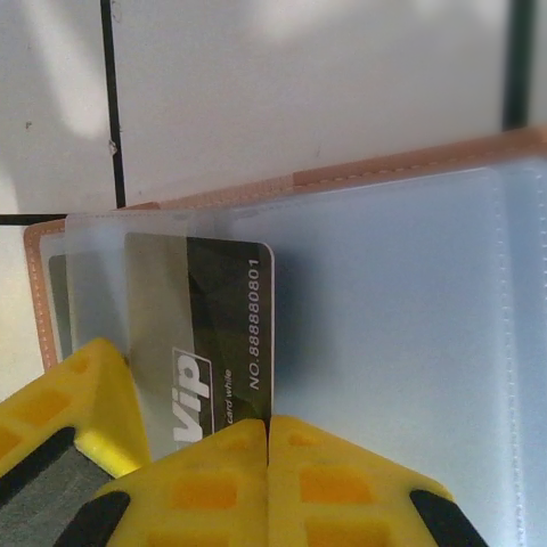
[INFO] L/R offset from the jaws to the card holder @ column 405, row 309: 0.026 m to the right.
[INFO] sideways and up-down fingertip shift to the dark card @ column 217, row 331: 0.011 m to the left / 0.018 m up.
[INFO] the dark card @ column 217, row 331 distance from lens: 0.098 m.
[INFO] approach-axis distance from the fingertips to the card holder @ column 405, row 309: 0.006 m.
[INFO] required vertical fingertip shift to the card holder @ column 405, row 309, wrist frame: 0.029 m up.
